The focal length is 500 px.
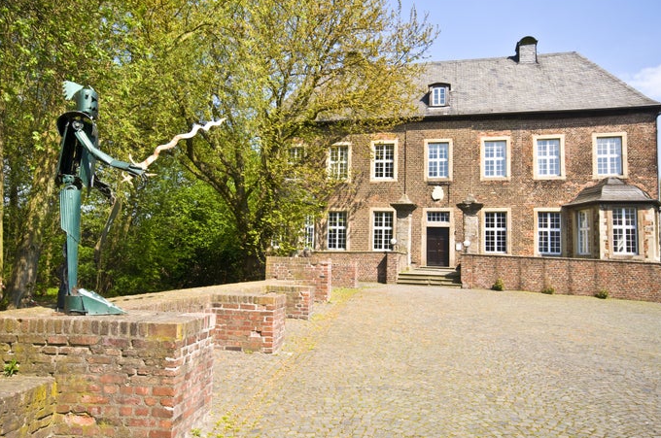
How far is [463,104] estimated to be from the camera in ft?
85.8

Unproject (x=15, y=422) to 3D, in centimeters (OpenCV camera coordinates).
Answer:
(-215, 139, 337)

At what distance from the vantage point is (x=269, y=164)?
685 inches

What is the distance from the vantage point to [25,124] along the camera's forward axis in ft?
45.7

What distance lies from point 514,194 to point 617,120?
232 inches

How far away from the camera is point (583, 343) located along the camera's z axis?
9.03 meters

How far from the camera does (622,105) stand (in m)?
23.8

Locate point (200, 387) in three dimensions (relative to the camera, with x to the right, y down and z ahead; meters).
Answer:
(-1.14, 1.49, 4.37)

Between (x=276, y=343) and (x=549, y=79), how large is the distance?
81.2 feet

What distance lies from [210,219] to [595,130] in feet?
61.6

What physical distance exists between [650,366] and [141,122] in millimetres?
13056

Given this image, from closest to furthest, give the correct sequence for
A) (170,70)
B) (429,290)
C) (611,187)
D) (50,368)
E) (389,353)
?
(50,368) < (389,353) < (170,70) < (429,290) < (611,187)

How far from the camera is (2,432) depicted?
127 inches

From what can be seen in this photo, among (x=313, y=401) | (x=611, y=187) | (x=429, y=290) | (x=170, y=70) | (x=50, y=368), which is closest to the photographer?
(x=50, y=368)

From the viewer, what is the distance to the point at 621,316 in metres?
13.4

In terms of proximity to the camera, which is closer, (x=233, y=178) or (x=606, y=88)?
(x=233, y=178)

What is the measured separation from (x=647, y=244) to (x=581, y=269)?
468 centimetres

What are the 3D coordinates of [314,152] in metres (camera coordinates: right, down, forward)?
(-0.65, -2.66, 19.91)

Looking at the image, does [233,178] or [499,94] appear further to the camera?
[499,94]

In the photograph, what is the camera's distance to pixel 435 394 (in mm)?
5612

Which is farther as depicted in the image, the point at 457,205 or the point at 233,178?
the point at 457,205

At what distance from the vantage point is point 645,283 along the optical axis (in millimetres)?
18434

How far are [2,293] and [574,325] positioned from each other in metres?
16.7
